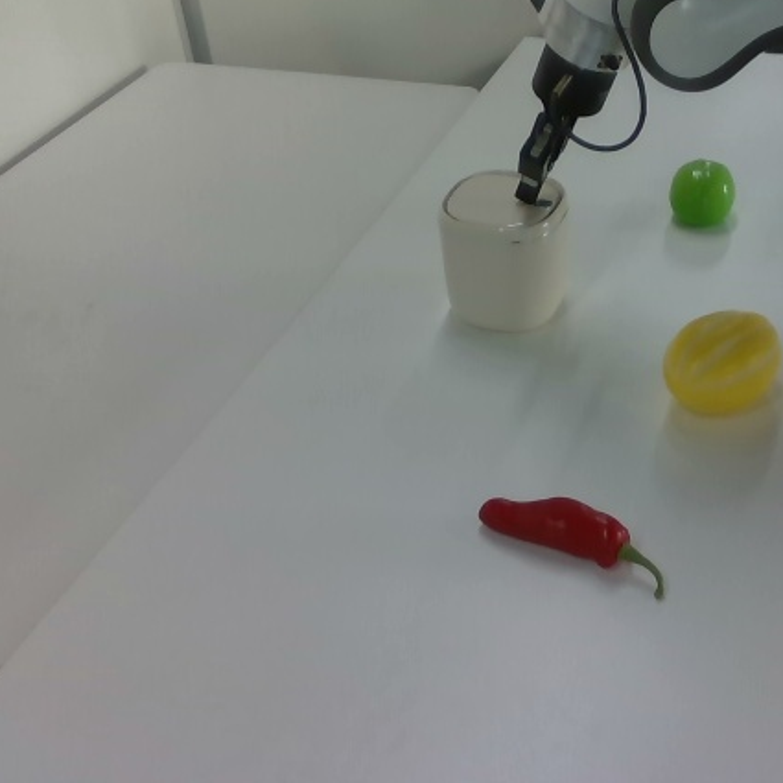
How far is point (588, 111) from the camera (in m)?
1.077
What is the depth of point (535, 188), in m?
1.171
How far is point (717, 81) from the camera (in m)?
0.923
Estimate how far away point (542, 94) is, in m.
1.076
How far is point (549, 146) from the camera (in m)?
1.111
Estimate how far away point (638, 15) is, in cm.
92.1
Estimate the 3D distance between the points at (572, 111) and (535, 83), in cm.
4.6
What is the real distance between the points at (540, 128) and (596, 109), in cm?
5.6
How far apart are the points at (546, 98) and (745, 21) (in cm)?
24.1
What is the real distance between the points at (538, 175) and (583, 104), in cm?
9.0
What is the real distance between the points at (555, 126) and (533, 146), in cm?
2.9
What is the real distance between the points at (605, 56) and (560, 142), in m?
0.115
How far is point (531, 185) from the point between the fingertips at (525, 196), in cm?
2.9
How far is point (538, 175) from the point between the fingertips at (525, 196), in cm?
6.7
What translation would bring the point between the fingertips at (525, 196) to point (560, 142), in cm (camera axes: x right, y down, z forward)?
3.0, -4.4, -7.3
